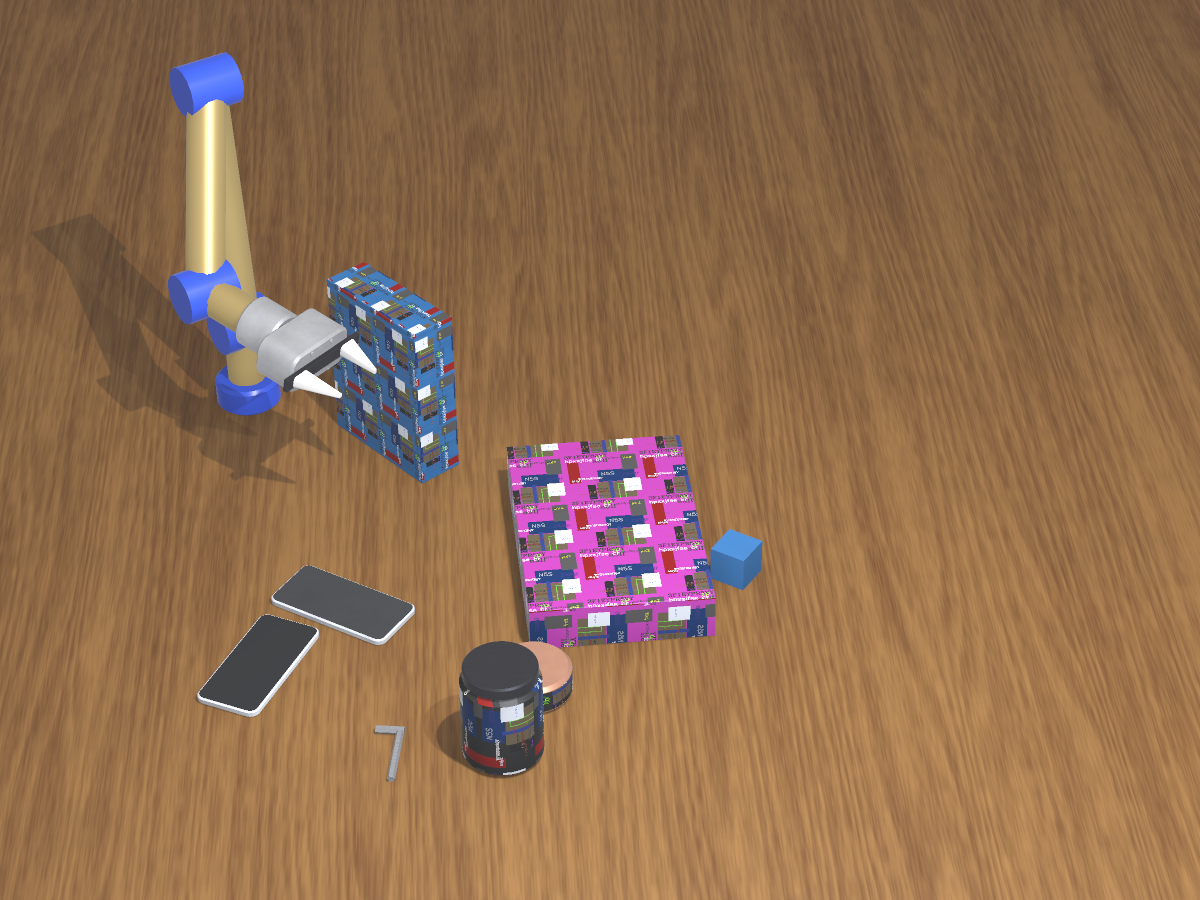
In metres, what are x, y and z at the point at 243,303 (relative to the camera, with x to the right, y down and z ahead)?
(-0.403, -0.165, 3.098)

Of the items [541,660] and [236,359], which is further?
[236,359]

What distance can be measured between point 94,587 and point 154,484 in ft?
0.642

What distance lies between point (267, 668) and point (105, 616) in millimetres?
214

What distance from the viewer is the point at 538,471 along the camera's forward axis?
10.330 ft

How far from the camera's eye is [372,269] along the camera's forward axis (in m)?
3.209

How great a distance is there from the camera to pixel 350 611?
302.1 centimetres

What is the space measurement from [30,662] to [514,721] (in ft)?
1.862

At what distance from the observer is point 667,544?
3038mm

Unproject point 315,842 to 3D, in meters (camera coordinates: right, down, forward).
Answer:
(-0.284, 0.392, 2.743)

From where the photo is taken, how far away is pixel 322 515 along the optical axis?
3.175 m

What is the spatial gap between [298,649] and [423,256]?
813 mm

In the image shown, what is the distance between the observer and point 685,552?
302.6 centimetres

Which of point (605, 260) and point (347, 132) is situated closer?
point (605, 260)

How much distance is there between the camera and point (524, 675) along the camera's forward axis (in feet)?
9.073

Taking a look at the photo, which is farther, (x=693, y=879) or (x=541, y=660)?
(x=541, y=660)

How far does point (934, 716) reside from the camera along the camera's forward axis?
9.470 ft
